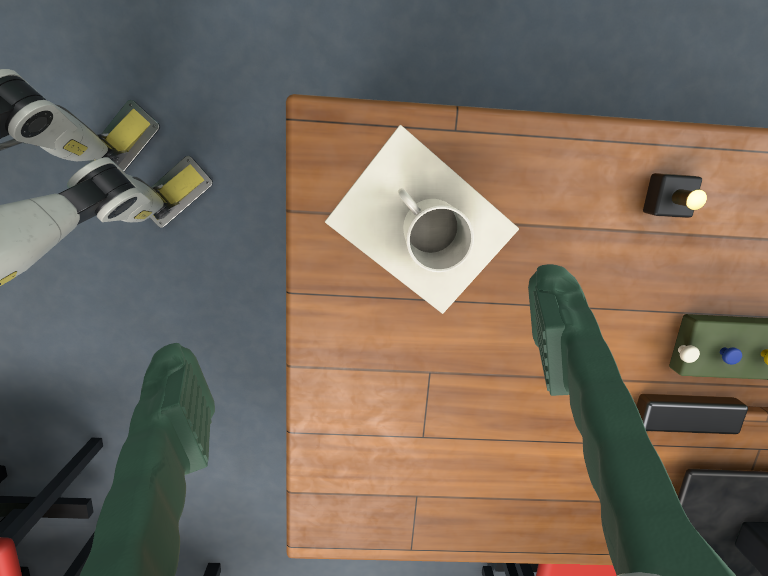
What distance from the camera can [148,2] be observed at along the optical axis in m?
1.23

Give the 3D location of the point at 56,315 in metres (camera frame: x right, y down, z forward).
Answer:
(-1.067, 0.090, 1.486)

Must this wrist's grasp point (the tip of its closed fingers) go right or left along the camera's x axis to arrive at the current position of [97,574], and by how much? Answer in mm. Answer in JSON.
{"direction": "left", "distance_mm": 48}

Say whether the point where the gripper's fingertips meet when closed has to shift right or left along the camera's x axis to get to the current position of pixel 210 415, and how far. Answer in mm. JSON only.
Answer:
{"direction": "left", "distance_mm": 57}

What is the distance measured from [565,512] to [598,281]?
1.527 ft

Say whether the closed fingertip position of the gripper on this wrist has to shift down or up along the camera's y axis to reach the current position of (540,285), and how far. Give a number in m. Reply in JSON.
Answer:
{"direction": "up", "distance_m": 0.021}

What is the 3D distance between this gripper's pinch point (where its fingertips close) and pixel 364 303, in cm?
56.0

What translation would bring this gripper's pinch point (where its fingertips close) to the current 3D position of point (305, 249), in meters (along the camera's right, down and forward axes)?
(-0.115, -0.080, 0.529)

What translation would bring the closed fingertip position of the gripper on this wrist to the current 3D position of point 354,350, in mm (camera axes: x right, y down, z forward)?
(-42, 84, 584)

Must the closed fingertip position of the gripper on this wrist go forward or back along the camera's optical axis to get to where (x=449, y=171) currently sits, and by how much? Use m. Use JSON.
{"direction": "forward", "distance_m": 0.497}

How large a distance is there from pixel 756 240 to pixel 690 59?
2.874 feet

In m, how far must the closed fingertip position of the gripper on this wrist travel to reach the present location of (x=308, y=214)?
0.54

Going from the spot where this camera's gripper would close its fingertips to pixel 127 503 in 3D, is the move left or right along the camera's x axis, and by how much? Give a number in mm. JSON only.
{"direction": "left", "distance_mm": 51}

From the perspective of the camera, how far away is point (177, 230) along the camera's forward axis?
141.4 centimetres

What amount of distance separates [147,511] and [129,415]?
1.77 m

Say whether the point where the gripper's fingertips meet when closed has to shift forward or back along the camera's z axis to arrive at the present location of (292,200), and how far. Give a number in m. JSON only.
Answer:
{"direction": "forward", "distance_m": 0.505}

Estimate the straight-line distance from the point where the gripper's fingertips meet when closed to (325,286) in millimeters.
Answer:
555

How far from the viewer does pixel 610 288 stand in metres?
0.74

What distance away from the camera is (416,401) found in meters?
0.79

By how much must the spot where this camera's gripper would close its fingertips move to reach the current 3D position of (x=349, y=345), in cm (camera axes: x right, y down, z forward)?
(-5.0, 7.5, 58.1)
